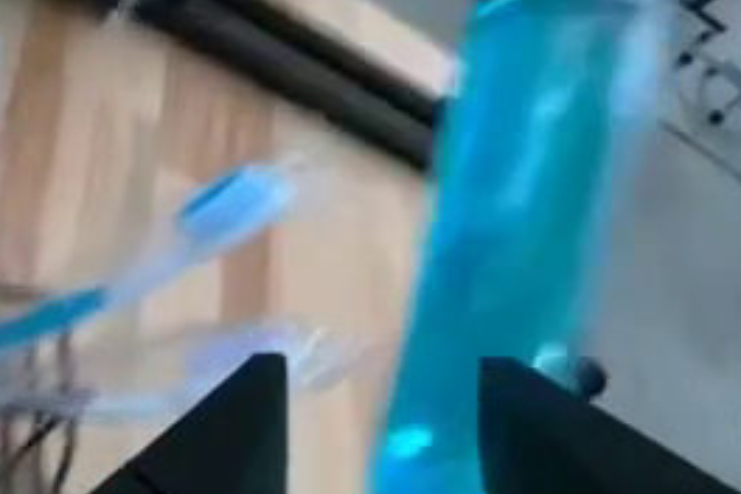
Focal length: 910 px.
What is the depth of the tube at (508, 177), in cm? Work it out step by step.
Physical span ≈ 2.2 cm
Edges: (437, 159), (611, 204)
Span in the image = √((611 − 437)² + (204 − 159)²) = 180 px
Depth = focal length × physical span / span in the image = 910 × 2.2 / 180 = 11.1 cm
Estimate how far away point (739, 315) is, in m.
3.31
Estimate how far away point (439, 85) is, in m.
0.75
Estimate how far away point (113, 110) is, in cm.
50.4
